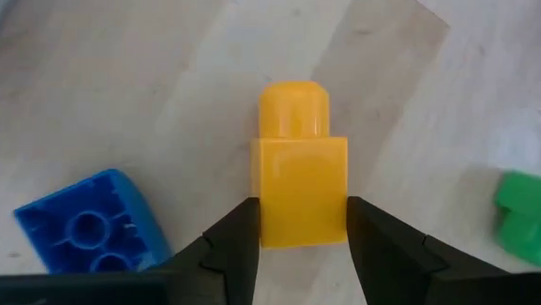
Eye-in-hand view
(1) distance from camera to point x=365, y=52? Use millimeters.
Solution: 127
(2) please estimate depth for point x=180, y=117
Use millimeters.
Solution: 117
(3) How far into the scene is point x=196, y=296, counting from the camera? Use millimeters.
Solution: 46
